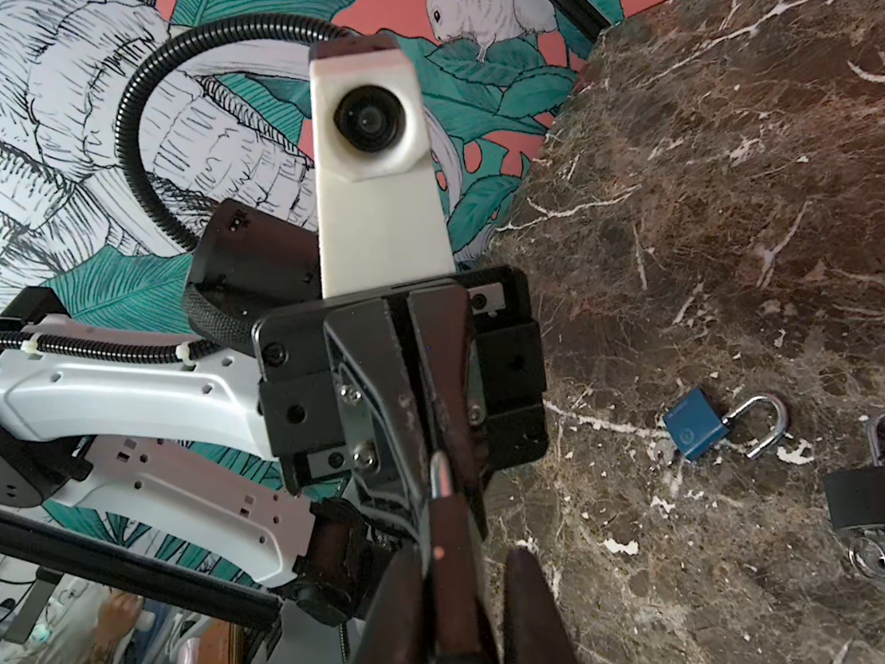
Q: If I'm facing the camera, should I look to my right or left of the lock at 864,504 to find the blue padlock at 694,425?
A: Right
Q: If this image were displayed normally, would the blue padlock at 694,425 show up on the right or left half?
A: Right
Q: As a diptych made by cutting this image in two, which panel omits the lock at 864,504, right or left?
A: Left
